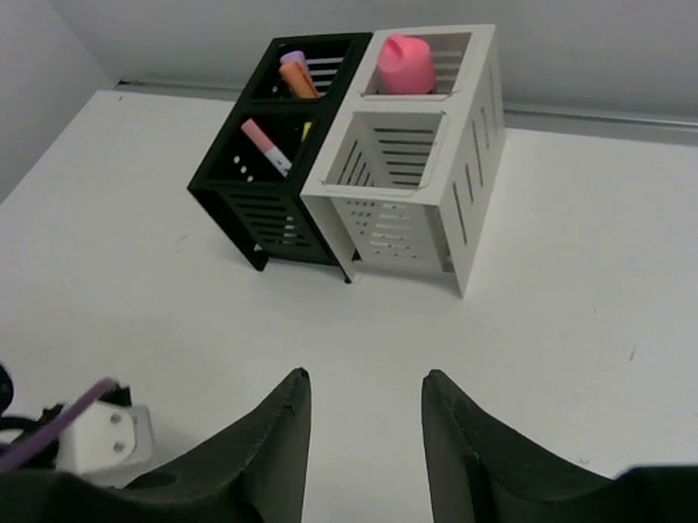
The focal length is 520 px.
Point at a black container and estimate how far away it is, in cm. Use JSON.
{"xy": [256, 205], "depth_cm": 43.8}
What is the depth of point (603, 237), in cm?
44.6
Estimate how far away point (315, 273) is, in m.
0.513
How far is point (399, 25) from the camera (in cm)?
57.7
